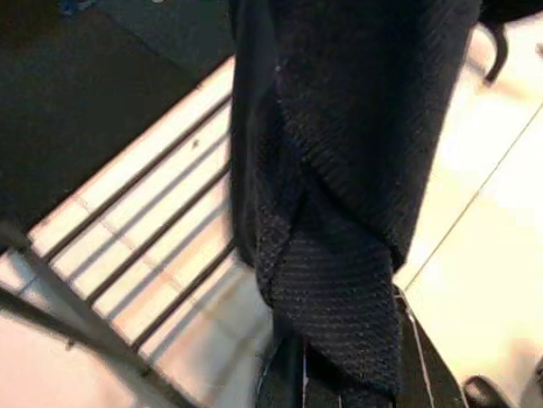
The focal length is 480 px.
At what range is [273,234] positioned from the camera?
8.2 centimetres

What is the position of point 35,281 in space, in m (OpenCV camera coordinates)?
(-0.426, 0.141, 0.891)

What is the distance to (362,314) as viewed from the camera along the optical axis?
0.231 ft

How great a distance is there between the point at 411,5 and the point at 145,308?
869 millimetres

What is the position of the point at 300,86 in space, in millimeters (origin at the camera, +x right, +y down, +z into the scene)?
(5, -18, 76)

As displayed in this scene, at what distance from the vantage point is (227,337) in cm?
84.7

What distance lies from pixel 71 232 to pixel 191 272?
24.1 centimetres

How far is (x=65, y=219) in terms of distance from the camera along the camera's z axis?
3.094 ft

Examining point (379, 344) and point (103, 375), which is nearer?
point (379, 344)

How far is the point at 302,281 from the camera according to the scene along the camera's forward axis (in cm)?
7.7

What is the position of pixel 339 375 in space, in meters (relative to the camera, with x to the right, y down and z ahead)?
(0.010, 0.026, 0.070)

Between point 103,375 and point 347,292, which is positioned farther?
point 103,375

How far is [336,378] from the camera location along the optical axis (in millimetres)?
70

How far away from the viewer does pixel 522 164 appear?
99.1 centimetres

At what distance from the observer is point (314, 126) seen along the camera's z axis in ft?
0.24

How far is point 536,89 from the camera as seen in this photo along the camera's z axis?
108.4 centimetres

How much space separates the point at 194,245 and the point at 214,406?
29.6 cm

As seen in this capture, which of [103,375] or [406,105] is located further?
[103,375]

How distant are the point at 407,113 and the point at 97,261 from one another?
0.92 metres

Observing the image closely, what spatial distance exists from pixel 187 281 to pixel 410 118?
2.819 ft

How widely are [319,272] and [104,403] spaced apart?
2.797ft
